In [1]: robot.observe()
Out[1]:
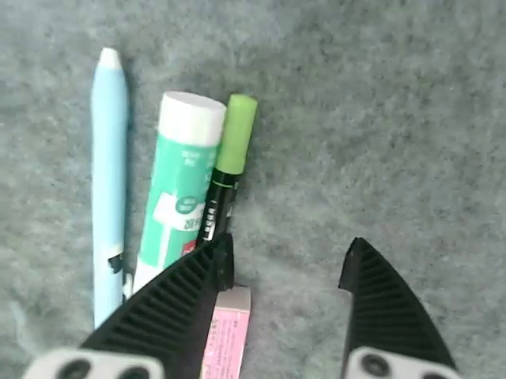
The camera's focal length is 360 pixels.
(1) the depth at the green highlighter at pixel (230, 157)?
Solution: I'd estimate 119 mm.
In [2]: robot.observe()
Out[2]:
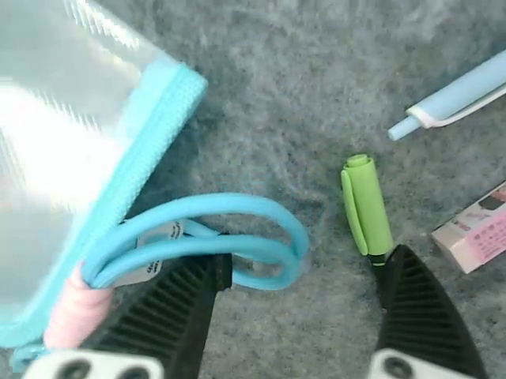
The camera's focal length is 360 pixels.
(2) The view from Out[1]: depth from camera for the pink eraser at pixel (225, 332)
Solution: It's about 138 mm away.
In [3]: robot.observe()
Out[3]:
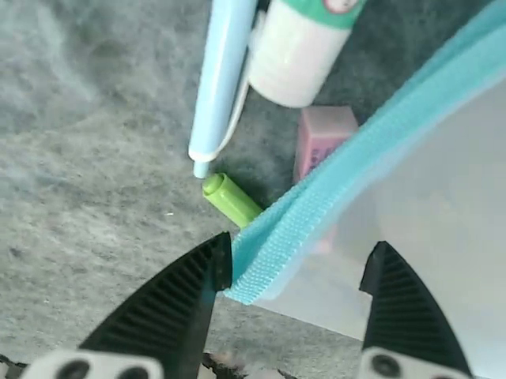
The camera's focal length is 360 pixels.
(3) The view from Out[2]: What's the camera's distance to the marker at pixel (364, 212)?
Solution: Roughly 138 mm from the viewpoint.
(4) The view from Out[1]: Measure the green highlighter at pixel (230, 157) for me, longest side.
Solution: Maybe 53 mm.
